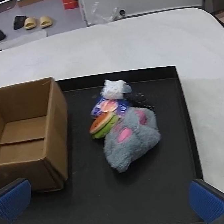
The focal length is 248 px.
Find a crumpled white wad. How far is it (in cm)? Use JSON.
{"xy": [115, 87], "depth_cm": 48.9}
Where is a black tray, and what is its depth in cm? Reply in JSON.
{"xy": [168, 187], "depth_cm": 37.4}
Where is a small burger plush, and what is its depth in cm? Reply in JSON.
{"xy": [102, 126], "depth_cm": 43.2}
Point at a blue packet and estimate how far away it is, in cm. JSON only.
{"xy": [107, 106], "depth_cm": 48.9}
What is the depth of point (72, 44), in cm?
76.7
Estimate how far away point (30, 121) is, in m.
0.524
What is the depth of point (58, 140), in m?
0.405
